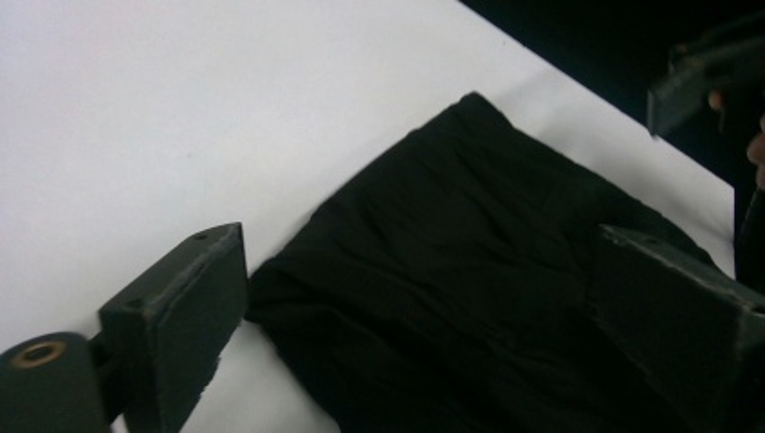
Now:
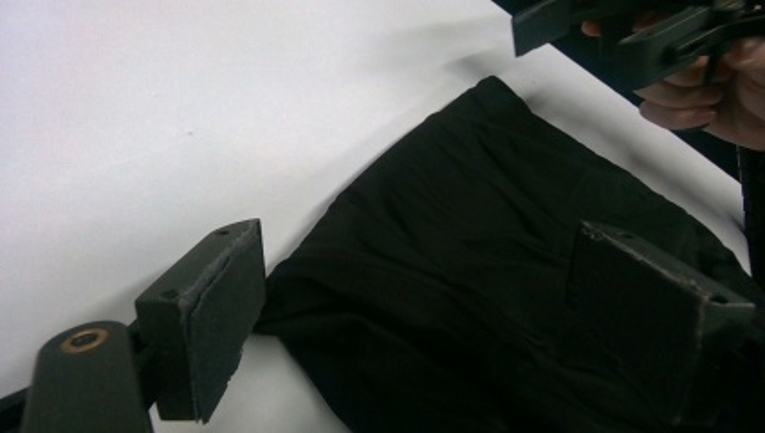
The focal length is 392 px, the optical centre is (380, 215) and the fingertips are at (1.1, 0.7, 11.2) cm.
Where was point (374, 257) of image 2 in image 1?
[351, 260]
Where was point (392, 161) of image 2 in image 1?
[374, 174]
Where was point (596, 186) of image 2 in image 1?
[570, 192]
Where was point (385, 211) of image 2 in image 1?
[361, 219]
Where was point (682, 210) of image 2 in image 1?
[658, 213]
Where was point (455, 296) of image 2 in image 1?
[417, 293]
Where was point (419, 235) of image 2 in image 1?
[395, 241]
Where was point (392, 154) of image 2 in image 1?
[372, 168]
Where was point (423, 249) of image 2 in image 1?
[398, 254]
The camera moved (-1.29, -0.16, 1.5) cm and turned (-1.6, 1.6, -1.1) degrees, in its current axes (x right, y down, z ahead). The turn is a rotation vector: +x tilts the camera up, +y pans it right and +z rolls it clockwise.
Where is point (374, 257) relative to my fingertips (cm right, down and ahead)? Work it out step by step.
In image 1: (351, 260)
Lens distortion: small
With the camera's turn undone = (351, 260) rotated by (1.6, -1.6, 1.1) degrees = (339, 248)
Disparity in x = 339 - 374 = -35 px
Pixels from centre = 339 - 380 = -41 px
Depth = (focal length · move right - pixels from centre · move ahead) / disparity = (392 · (-1.29) - (-41) · 1.5) / (-35) = (-505.68 - (-61.5)) / (-35) = -444.18 / (-35) = 12.7 cm
Right of the camera = (x - centre x) · depth / focal length = (374 - 380) · 12.7 / 392 = -0.2 cm
Down from the camera = (y - centre y) · depth / focal length = (257 - 215) · 12.7 / 392 = 1.4 cm
From the fingertips = (right, down, depth) - fingertips = (-0.2, 1.4, 12.7) - (1.1, 0.7, 11.2) = (-1.3, 0.7, 1.5) cm
If I closed now, would that point be between the fingertips? maybe
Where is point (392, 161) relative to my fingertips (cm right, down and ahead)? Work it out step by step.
In image 1: (374, 174)
Lens distortion: small
With the camera's turn undone = (374, 174) rotated by (1.6, -1.6, 1.1) degrees = (364, 163)
Disparity in x = 364 - 392 = -28 px
Pixels from centre = 364 - 380 = -16 px
Depth = (focal length · move right - pixels from centre · move ahead) / disparity = (392 · (-1.29) - (-16) · 1.5) / (-28) = (-505.68 - (-24)) / (-28) = -481.68 / (-28) = 17.2 cm
Right of the camera = (x - centre x) · depth / focal length = (392 - 380) · 17.2 / 392 = 0.5 cm
Down from the camera = (y - centre y) · depth / focal length = (161 - 215) · 17.2 / 392 = -2.4 cm
From the fingertips = (right, down, depth) - fingertips = (0.5, -2.4, 17.2) - (1.1, 0.7, 11.2) = (-0.6, -3.1, 6.0) cm
If I closed now, would that point be between the fingertips? no
